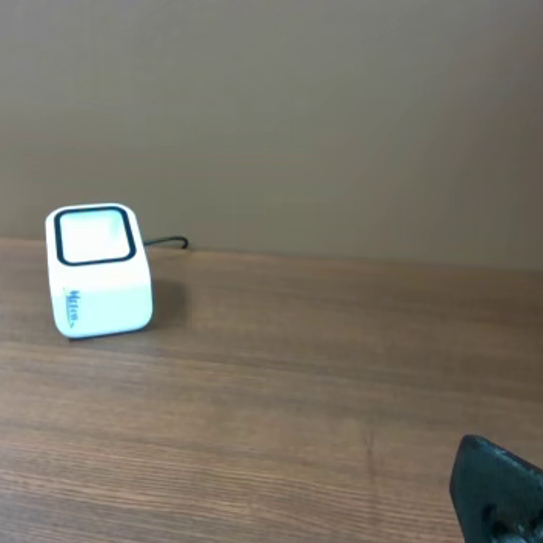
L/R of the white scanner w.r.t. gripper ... left
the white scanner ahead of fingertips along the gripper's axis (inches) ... 13.3
